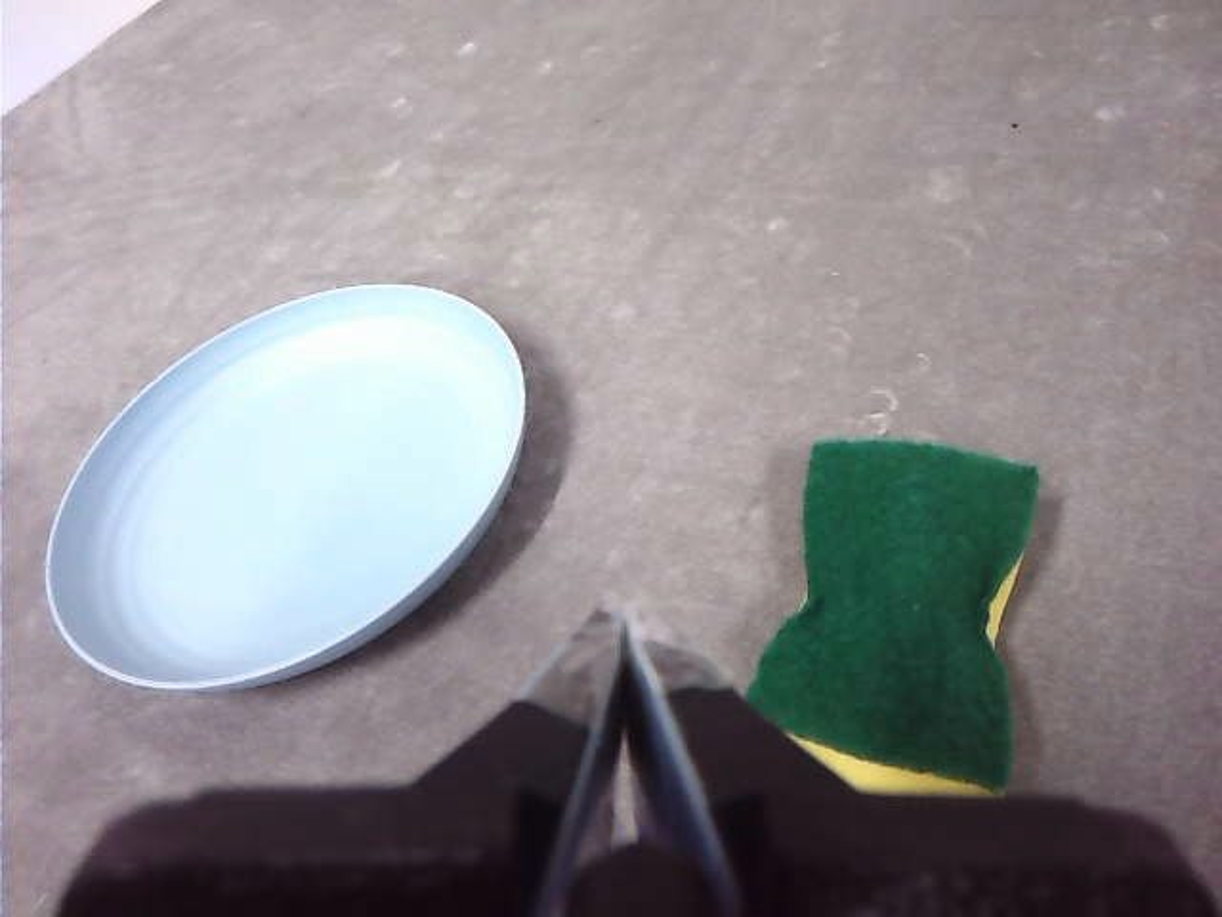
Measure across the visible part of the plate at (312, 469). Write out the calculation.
Actual size ≈ 19.7 cm
Edges: (61, 632), (513, 350)
Apparent size = sqrt((513 - 61)^2 + (632 - 350)^2) = 533 px
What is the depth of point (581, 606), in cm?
30.3
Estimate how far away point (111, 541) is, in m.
0.357
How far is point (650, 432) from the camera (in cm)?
34.7
